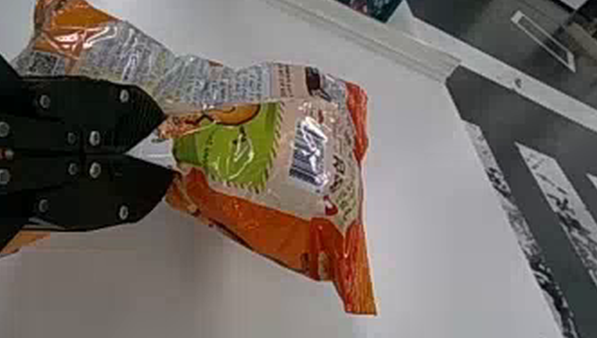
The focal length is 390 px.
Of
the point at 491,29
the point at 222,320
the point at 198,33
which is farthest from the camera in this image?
the point at 491,29

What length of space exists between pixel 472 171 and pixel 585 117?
4.247 meters

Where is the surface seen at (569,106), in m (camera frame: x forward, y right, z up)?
(3.816, 2.658, 0.612)

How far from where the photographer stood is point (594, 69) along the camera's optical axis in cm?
573.3

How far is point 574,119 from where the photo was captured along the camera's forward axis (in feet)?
11.902

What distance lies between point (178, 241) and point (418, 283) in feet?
0.676

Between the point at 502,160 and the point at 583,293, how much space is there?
812mm

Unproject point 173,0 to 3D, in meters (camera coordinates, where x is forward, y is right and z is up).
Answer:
(0.446, -0.147, 0.198)

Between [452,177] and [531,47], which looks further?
[531,47]

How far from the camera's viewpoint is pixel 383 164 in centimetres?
43.1

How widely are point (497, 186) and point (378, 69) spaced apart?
1.844 meters

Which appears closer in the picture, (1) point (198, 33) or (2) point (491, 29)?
(1) point (198, 33)

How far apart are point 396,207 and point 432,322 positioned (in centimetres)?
11.2

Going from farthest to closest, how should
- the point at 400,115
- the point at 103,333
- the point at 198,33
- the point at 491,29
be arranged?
the point at 491,29 > the point at 400,115 > the point at 198,33 > the point at 103,333

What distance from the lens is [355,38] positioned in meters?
0.602

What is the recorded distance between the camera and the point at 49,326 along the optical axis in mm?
204

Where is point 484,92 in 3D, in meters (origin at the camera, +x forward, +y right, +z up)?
(2.975, 1.425, 0.588)

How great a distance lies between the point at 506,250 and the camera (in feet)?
1.420

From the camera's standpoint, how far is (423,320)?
1.049 feet

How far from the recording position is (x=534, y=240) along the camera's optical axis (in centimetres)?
196.2

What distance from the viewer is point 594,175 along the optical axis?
2.929 meters

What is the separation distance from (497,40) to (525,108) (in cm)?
141.3

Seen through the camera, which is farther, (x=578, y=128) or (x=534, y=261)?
(x=578, y=128)
